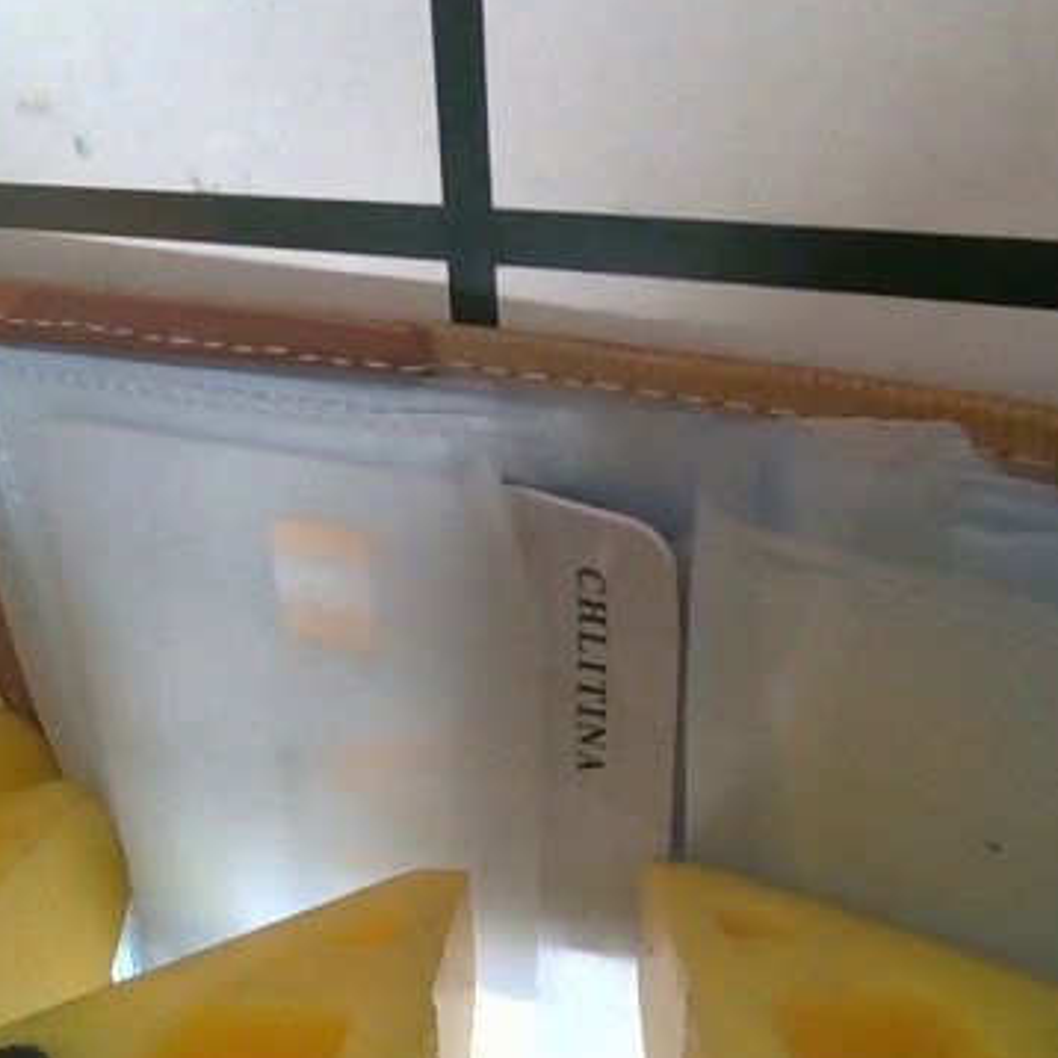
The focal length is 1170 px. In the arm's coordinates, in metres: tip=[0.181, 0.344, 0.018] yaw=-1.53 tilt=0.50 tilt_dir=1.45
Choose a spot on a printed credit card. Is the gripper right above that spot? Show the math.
Printed credit card: at (589, 663)
Where the gripper would land: (576, 905)
Error right in the picture ≈ 0.001 m
Error up in the picture ≈ 0.023 m
Picture right, in the arm's axes = (cos(yaw), sin(yaw)) = (cos(-1.53), sin(-1.53)) = (0.041, -0.999)
Picture up, in the arm's axes = (-sin(yaw), cos(yaw)) = (0.999, 0.041)
Move = error right * picture right + error up * picture up = 0.001 * (0.041, -0.999) + 0.023 * (0.999, 0.041) = (0.023, 0.000) m
Target = tip + move = (0.181, 0.344) + (0.023, 0.000) = (0.204, 0.344) m
Distance to move = sqrt(0.023^2 + 0.000^2) = 0.023 m
Lined up (within 0.02 m)? 0.023 >= 0.02, so no
